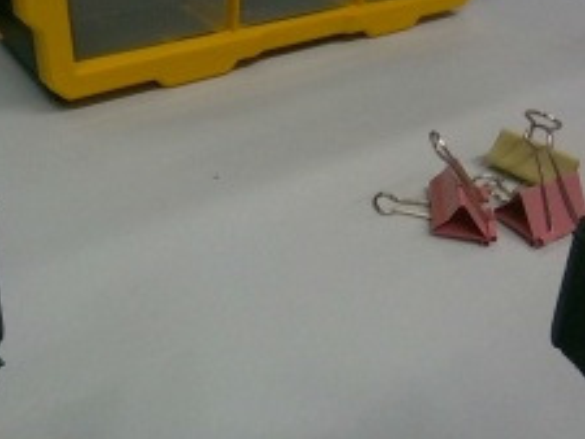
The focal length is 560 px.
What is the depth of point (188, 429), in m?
0.184
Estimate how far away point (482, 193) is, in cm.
28.2
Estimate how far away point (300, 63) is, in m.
0.405
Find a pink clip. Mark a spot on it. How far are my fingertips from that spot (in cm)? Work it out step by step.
Where the fingertips would meet: at (274, 245), depth ≈ 11.2 cm
Pink clip: at (542, 211), depth ≈ 26.3 cm
Ahead = object depth − fingertip depth = 26.3 − 11.2 = 15.1 cm
Right of the fingertips ≈ 14.0 cm
Down from the fingertips ≈ -0.7 cm
Straight-line distance = √(ahead² + right² + down²) = √(15.1² + 14.0² + (-0.7)²) = 20.6 cm
